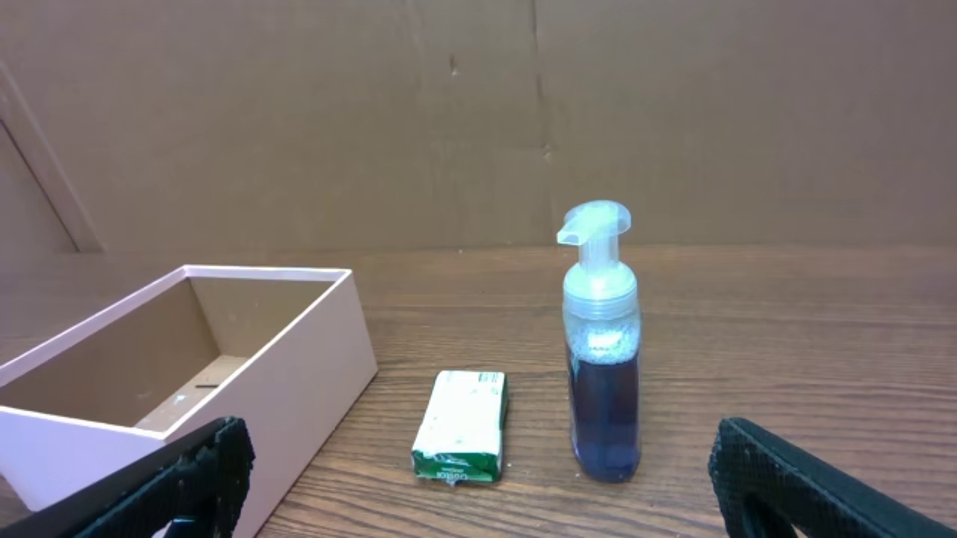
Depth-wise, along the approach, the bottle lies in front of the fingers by 6.0 in.
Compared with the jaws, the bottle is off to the right.
